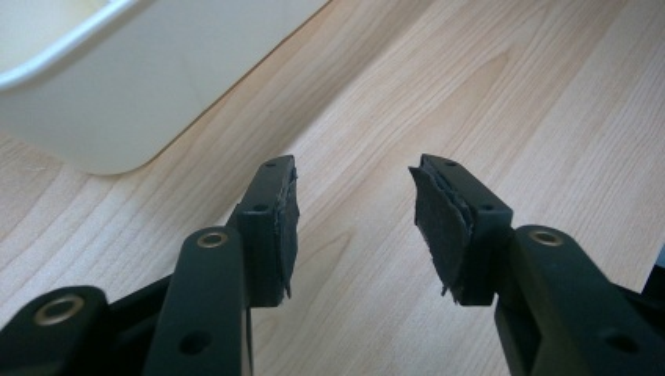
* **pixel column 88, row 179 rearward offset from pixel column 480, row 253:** 7.2cm
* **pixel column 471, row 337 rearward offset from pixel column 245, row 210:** 6.9cm
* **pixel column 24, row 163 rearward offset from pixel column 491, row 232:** 7.3cm
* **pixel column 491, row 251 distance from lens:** 7.9cm
